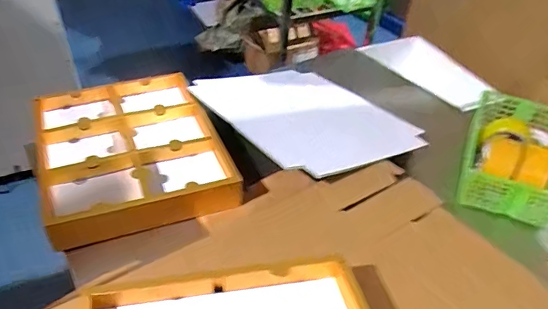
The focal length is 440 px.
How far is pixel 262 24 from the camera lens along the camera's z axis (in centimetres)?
231.3

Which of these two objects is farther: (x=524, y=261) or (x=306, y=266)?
(x=524, y=261)

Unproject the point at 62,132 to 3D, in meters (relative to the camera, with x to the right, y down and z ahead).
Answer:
(-0.473, -0.050, 0.929)

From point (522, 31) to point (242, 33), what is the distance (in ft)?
4.116

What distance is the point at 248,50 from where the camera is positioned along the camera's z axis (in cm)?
227.1

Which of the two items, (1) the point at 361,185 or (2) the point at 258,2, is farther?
(2) the point at 258,2

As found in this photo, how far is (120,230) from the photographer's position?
805mm

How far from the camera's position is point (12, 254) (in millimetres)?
1735

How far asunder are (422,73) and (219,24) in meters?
1.109

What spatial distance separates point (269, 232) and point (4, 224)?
144.2 cm

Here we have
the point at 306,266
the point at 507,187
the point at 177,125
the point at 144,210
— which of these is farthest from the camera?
the point at 177,125

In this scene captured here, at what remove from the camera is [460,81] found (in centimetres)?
172.4

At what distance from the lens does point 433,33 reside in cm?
190.0

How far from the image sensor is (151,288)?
0.587 m

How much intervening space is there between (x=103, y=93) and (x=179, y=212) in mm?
457

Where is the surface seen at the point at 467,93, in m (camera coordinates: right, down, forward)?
(0.708, -0.223, 1.739)

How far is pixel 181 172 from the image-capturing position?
91.4 cm

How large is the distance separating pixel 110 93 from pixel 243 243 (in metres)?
0.595

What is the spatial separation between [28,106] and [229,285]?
791mm

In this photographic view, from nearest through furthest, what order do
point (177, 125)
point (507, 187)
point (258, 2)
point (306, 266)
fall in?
point (306, 266) → point (507, 187) → point (177, 125) → point (258, 2)

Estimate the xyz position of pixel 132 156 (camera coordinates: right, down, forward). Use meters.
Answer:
(-0.298, 0.004, 0.887)

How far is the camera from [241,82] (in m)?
1.147

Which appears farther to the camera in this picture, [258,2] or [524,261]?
[258,2]
